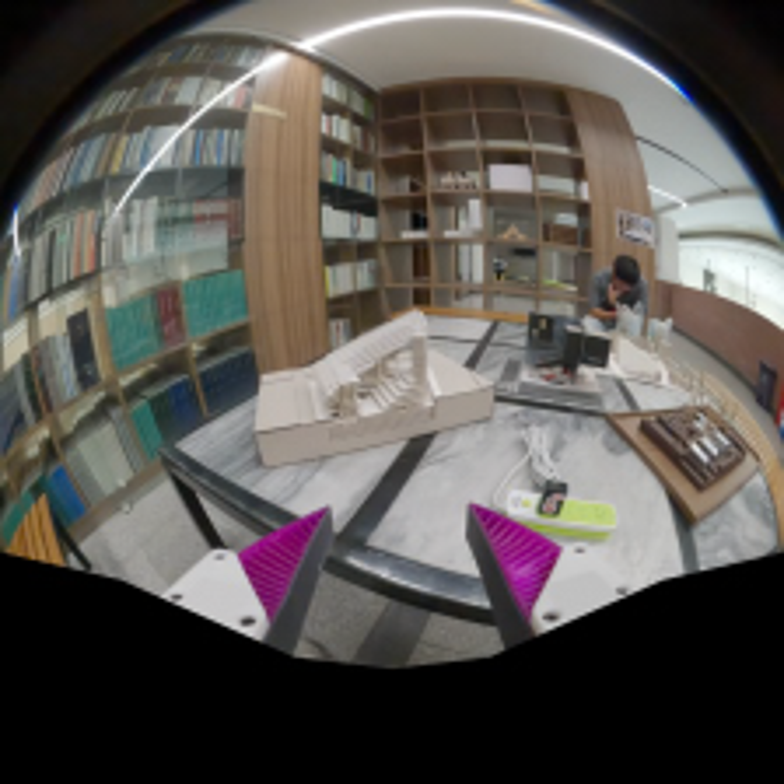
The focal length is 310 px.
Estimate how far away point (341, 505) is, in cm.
48.9
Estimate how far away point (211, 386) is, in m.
1.521
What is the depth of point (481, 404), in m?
0.714
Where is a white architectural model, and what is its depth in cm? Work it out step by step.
Pixel: (386, 386)
Edge pixels: (356, 341), (382, 443)
Span in the image = sqrt((382 - 356)^2 + (443 - 341)^2) = 105 px
Physical span ≈ 23.0 cm
Distance from the camera = focal length * physical span / span in the image = 310 * 23.0 / 105 = 67.9 cm
